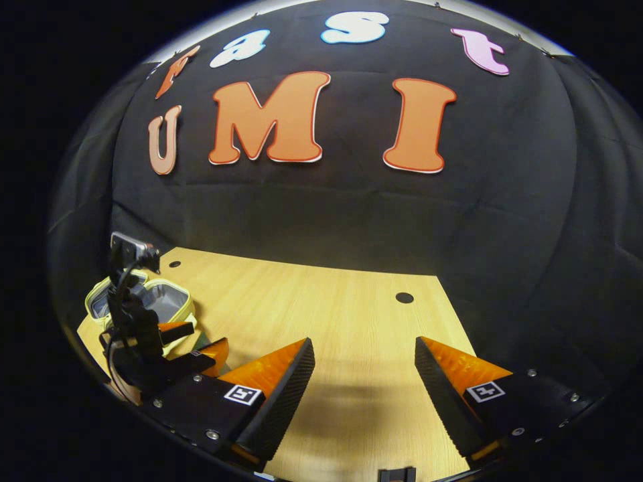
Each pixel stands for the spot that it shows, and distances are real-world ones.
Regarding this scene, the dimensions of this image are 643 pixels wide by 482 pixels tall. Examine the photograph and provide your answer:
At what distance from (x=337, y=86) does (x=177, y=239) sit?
0.875 meters

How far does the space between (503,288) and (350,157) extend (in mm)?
676

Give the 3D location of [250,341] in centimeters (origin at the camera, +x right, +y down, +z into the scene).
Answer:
(-17.0, 25.2, 41.9)

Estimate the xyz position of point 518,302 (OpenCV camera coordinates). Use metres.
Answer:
(0.618, 0.227, 0.443)

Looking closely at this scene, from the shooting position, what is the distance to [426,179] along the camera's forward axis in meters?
0.499

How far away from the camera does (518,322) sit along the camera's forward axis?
427mm

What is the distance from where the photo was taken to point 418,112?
1.331 ft

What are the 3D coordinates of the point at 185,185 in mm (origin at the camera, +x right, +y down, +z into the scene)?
(-500, -223, 635)

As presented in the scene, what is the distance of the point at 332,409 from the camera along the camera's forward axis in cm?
25.9

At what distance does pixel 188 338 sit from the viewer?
0.396 m

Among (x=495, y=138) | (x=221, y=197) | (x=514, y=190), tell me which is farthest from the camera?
(x=221, y=197)

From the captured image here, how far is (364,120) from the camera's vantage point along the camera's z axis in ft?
1.471

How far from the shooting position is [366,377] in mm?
325

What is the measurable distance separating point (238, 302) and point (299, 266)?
0.261m

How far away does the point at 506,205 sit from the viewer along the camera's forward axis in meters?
0.467

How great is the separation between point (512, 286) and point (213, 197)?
1.042 m

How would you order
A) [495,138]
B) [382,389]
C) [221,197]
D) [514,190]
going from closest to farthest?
[382,389] → [495,138] → [514,190] → [221,197]

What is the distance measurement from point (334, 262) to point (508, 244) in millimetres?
609

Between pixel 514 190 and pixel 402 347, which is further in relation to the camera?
pixel 514 190

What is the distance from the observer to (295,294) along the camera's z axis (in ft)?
1.918

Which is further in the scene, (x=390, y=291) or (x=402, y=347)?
(x=390, y=291)

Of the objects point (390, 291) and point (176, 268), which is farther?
point (176, 268)

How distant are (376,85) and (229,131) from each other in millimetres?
421
